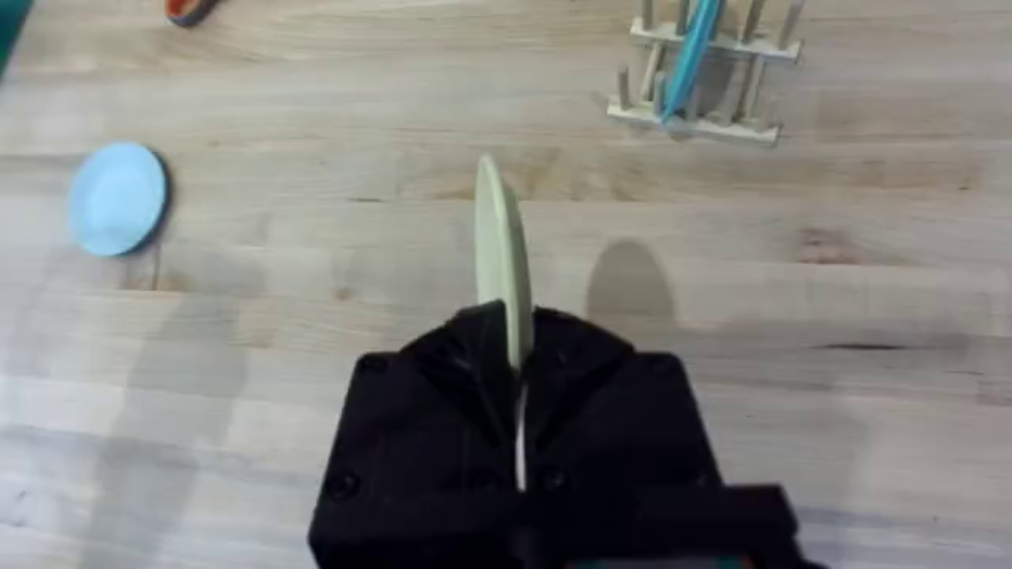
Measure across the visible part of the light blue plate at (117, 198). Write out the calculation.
Actual size ≈ 11.7 cm
Opposite edges: (120, 141), (120, 255)
Apparent size = 255 - 141 = 114 px
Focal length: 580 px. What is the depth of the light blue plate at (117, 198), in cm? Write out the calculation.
Distance = focal length × actual size / apparent size = 580 × 11.7 / 114 = 59.5 cm
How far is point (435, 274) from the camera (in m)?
0.484
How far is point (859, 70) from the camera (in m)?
0.430
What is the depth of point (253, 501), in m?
0.491
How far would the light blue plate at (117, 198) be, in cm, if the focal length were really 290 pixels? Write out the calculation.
Distance = focal length × actual size / apparent size = 290 × 11.7 / 114 = 29.8 cm
